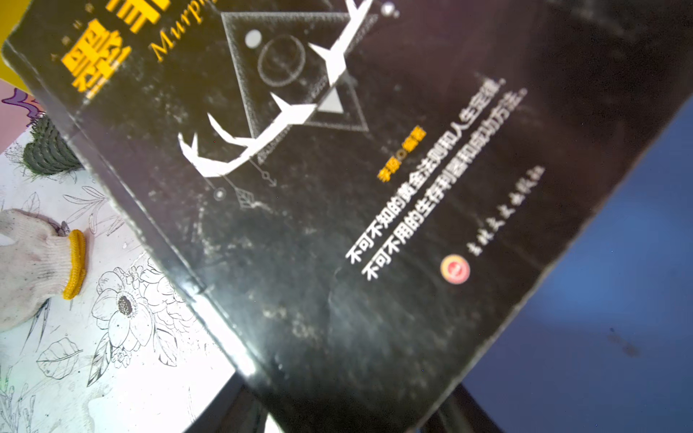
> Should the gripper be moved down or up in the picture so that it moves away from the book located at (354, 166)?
down
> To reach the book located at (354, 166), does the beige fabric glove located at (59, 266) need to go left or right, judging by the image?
right
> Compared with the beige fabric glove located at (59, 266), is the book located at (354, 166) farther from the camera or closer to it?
closer
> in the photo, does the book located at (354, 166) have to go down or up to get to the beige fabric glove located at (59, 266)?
down
